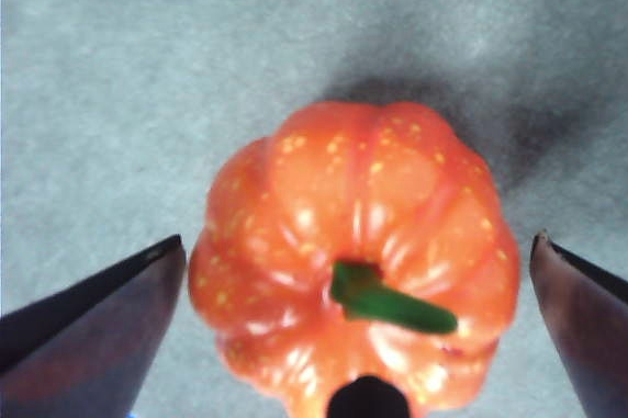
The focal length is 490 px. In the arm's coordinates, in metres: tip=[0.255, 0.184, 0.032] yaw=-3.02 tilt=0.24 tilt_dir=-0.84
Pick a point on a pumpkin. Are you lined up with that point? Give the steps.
Pumpkin: pixel (354, 247)
Spot straight below the gripper: (359, 248)
Error right in the image ~ 0.004 m
Error up in the image ~ 0.014 m
Image right, in the arm's axes = (cos(yaw), sin(yaw)) = (cos(-3.02), sin(-3.02)) = (-0.993, -0.121)
Image up, in the arm's axes = (-sin(yaw), cos(yaw)) = (0.121, -0.993)
Move = error right * image right + error up * image up = 0.004 * (-0.993, -0.121) + 0.014 * (0.121, -0.993) = (-0.002, -0.014) m
New position = tip + move = (0.255, 0.184) + (-0.002, -0.014) = (0.253, 0.170) m
Length of the move = sqrt((-0.002)**2 + (-0.014)**2) = 0.014 m
Lined up (within 0.02 m)? 0.014 < 0.02, so yes
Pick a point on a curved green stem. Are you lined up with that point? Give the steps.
Curved green stem: pixel (387, 303)
Spot straight below the gripper: (359, 248)
Error right in the image ~ 0.011 m
Error up in the image ~ 0.008 m, after correcting for the viewing angle (in raw pixels, the point is below the landing spot)
Image right, in the arm's axes = (cos(yaw), sin(yaw)) = (cos(-3.02), sin(-3.02)) = (-0.993, -0.121)
Image up, in the arm's axes = (-sin(yaw), cos(yaw)) = (0.121, -0.993)
Move = error right * image right + error up * image up = 0.011 * (-0.993, -0.121) + 0.008 * (0.121, -0.993) = (-0.010, -0.009) m
New position = tip + move = (0.255, 0.184) + (-0.010, -0.009) = (0.245, 0.175) m
Length of the move = sqrt((-0.010)**2 + (-0.009)**2) = 0.013 m
Lined up (within 0.02 m)? 0.013 < 0.02, so yes
